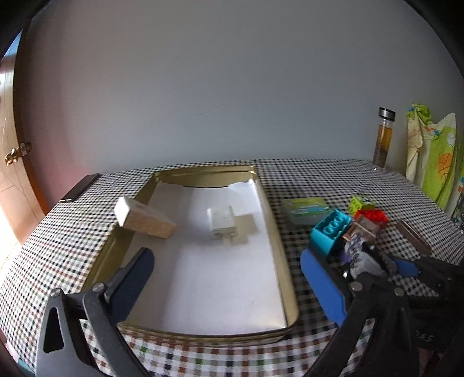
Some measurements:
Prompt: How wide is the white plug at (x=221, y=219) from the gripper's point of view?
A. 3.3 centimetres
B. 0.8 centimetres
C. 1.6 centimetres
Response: A. 3.3 centimetres

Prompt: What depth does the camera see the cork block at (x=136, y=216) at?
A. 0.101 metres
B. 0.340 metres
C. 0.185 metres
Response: C. 0.185 metres

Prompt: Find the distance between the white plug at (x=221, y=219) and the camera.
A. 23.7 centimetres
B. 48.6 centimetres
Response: A. 23.7 centimetres

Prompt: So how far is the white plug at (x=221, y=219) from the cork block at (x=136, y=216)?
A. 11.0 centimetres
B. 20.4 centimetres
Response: A. 11.0 centimetres

